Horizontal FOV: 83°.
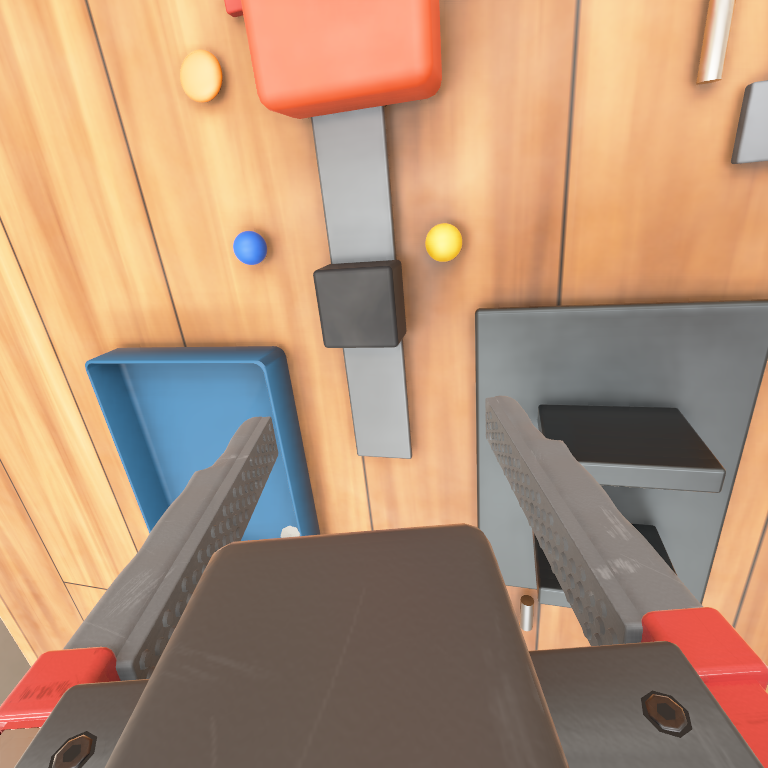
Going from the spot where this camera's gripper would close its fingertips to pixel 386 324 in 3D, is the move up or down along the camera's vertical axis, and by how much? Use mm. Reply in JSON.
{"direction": "up", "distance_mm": 52}

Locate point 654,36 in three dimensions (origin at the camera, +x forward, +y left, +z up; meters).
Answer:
(0.208, -0.130, 0.167)

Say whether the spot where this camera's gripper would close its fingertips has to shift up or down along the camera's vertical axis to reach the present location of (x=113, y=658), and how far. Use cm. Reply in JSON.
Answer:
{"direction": "down", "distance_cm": 2.9}

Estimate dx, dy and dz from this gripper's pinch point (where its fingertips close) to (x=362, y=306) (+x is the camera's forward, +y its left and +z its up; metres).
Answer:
(0.095, 0.011, 0.063)

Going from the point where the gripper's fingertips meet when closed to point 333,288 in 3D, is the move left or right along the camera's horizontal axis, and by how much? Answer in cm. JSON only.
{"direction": "left", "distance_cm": 2.9}

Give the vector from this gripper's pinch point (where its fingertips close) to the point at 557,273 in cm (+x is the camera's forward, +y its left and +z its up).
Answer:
(9.3, -10.6, 8.3)

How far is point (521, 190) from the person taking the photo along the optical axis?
248mm

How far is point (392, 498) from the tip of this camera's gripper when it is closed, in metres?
0.210

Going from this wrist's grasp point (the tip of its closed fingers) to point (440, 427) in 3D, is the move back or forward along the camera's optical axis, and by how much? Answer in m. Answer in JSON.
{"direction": "forward", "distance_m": 0.156}

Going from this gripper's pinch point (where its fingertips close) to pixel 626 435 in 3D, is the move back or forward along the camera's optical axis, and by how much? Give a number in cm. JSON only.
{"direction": "forward", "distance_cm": 7.1}

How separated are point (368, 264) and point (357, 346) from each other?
5.1 centimetres

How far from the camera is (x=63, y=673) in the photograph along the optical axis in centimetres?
6.8

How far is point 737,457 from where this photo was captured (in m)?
0.266

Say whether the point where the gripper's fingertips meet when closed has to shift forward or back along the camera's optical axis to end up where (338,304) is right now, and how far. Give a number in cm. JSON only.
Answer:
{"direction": "forward", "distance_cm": 9.8}

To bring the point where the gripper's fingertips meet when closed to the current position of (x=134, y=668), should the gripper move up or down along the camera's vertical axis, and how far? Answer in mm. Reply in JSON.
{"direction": "down", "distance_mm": 31}

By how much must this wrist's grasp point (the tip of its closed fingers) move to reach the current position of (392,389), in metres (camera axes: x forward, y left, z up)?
(0.141, -0.008, 0.012)

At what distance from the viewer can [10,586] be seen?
584 millimetres

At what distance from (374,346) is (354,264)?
0.052m

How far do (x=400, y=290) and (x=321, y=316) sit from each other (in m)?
0.052

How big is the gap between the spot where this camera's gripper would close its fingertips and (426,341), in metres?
0.142
